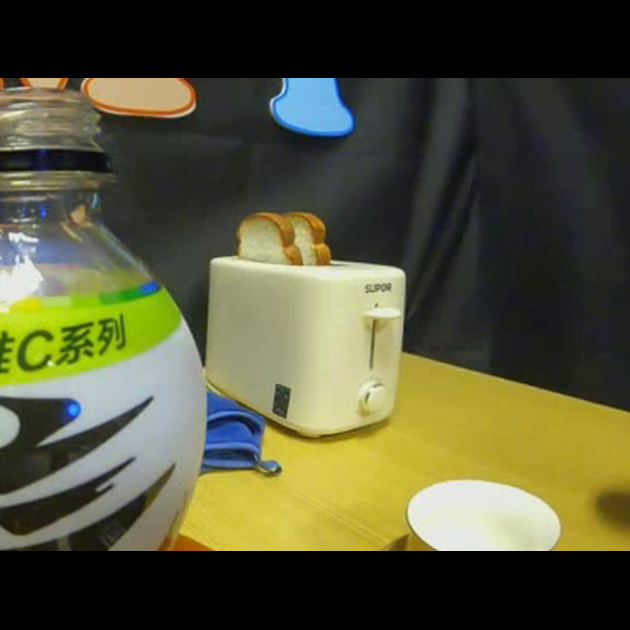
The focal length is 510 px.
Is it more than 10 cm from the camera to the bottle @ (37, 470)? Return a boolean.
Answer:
false
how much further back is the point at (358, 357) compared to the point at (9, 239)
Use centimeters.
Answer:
~42.3 cm
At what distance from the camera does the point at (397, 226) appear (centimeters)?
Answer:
~92.3 cm
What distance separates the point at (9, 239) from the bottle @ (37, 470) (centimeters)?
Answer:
~4.2 cm
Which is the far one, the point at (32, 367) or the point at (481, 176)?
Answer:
the point at (481, 176)
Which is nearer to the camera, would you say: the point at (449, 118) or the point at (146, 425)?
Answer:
the point at (146, 425)
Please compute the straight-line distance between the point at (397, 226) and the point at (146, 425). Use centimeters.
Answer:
~89.3 cm
